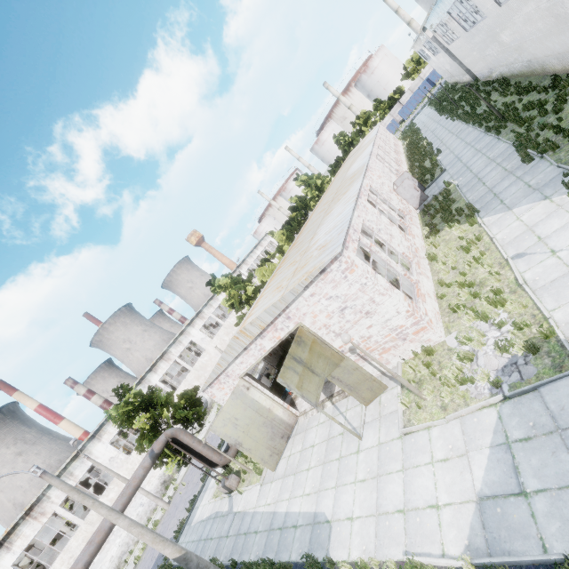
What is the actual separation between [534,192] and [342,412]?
11742 mm

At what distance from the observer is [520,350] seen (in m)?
7.41

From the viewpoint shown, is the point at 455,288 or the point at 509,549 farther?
the point at 455,288

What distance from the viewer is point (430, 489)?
718 centimetres

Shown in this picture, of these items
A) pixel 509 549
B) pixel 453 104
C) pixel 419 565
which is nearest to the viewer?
pixel 509 549

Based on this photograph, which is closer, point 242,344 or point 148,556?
point 242,344

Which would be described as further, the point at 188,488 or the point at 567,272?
the point at 188,488

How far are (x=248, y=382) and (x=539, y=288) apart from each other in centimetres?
1265

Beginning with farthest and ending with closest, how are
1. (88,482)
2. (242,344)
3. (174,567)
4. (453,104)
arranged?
(88,482) → (453,104) → (174,567) → (242,344)

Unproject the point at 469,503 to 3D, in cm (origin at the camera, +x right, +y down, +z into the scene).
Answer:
(408, 483, 627)

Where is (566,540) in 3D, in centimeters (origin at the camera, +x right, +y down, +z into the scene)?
(472, 427, 476)

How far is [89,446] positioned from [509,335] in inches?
1453

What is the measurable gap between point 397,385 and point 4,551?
33841 millimetres

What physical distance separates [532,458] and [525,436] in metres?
0.45

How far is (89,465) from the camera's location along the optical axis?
2820 centimetres

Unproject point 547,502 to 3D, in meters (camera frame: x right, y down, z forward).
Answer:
(4.84, 4.02, 5.24)

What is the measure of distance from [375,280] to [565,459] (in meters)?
6.02

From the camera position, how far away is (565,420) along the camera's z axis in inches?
227

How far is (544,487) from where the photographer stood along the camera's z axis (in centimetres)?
541

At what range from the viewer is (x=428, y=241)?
15508 millimetres

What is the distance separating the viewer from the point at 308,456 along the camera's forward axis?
12.5 meters

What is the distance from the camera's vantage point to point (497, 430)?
6.74 metres

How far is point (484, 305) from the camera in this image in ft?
31.3
